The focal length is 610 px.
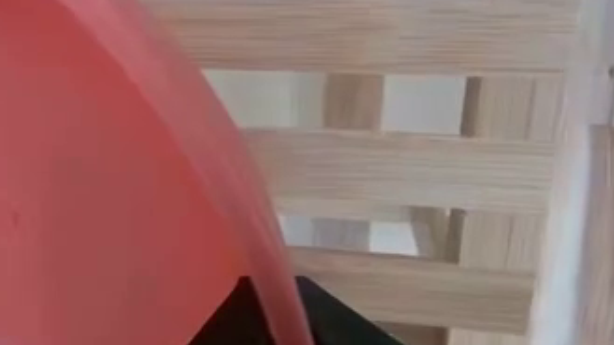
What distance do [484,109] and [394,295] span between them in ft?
0.34

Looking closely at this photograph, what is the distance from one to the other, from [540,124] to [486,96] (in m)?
0.03

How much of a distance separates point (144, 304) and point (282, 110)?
0.20 meters

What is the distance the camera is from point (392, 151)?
0.31 metres

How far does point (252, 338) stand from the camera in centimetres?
7.8

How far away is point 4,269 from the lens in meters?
0.13

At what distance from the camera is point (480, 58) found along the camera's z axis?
11.88 inches

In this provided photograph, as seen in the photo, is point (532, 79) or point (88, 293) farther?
point (532, 79)

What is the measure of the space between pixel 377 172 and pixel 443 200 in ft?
0.12

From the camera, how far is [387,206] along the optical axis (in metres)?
0.32

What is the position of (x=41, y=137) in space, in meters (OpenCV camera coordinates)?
(-0.055, -0.007, 0.119)

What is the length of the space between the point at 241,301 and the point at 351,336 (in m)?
0.02

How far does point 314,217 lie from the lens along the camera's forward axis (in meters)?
0.32

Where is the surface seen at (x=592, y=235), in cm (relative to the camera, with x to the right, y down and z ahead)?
(13.7, 3.1, 31.3)

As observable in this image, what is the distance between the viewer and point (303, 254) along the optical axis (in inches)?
12.87

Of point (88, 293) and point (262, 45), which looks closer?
point (88, 293)

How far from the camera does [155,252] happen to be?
0.387 ft

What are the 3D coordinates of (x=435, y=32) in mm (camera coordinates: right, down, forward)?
(60, -66, 301)

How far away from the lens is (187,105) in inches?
2.97

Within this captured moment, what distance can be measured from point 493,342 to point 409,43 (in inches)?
6.32
